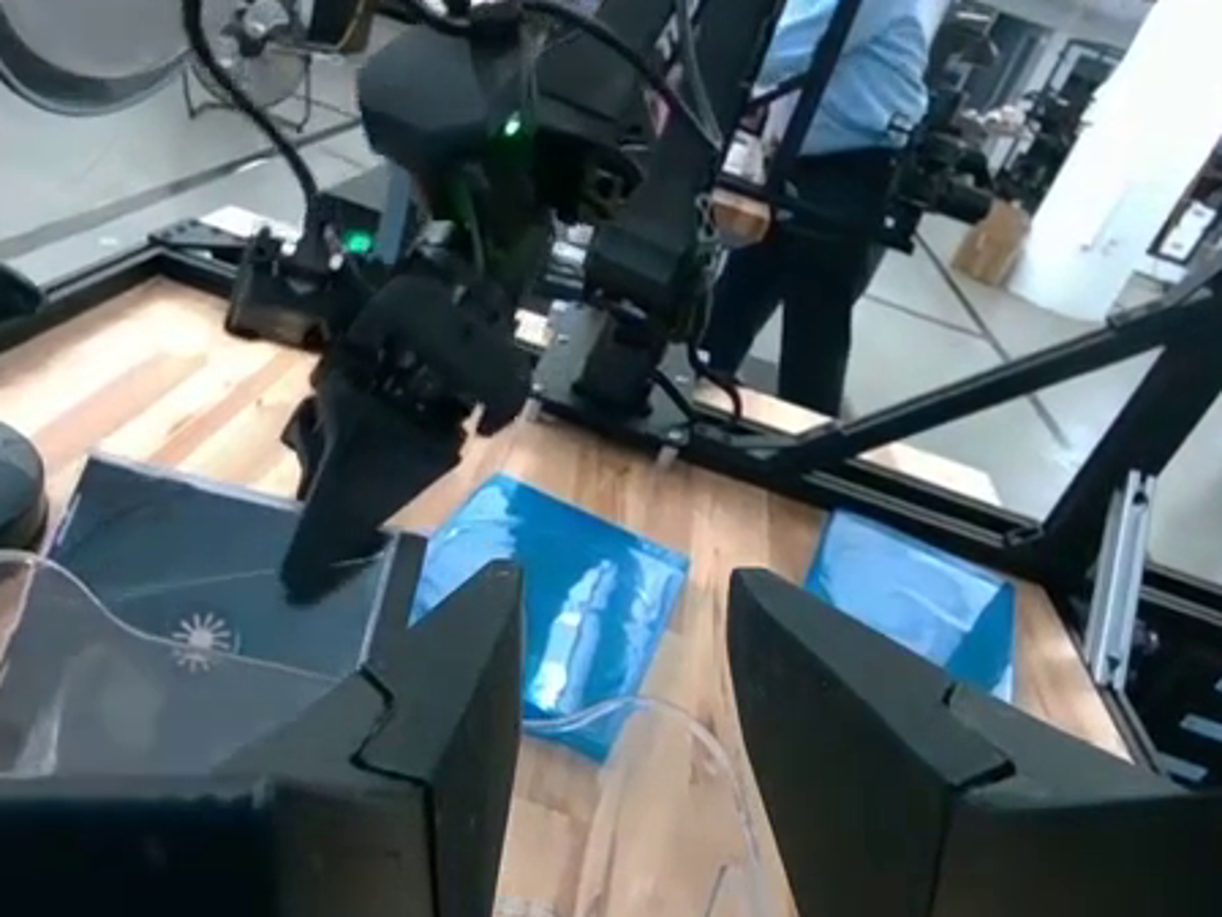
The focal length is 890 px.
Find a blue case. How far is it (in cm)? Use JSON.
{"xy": [904, 586], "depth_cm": 60.4}
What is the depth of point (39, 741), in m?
0.322
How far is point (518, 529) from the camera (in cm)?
52.5
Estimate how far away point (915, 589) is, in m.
0.604
